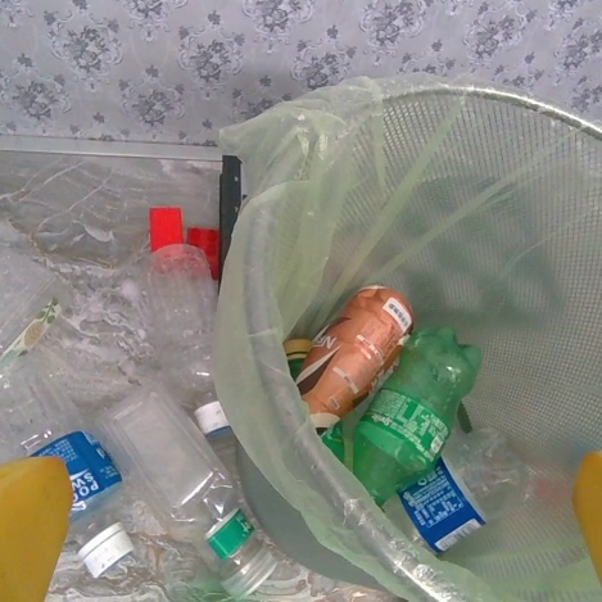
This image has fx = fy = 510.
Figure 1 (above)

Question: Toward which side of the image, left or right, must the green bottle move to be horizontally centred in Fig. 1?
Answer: left

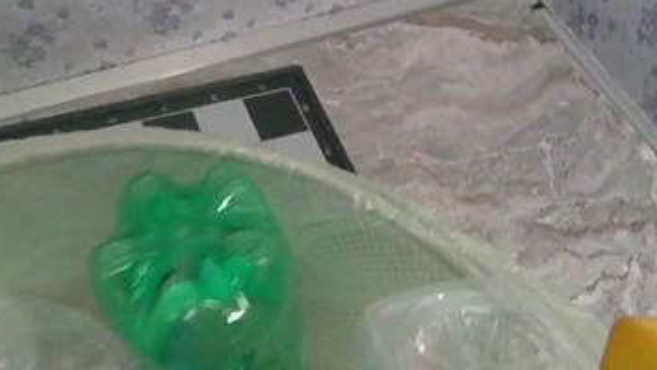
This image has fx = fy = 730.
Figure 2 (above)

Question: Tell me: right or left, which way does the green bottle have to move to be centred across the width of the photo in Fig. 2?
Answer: right

